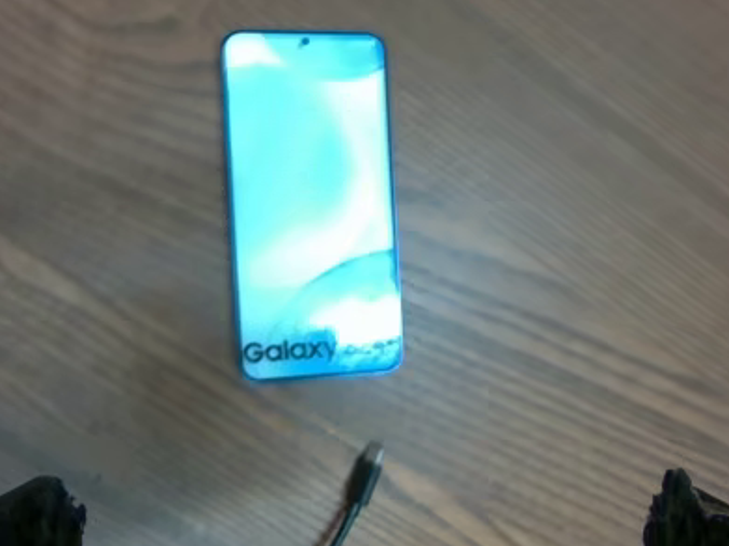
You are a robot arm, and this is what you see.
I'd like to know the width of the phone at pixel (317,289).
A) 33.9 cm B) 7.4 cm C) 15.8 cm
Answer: B)
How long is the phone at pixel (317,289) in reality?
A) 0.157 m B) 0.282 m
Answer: A)
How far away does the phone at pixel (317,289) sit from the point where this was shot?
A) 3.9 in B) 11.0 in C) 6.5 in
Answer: B)
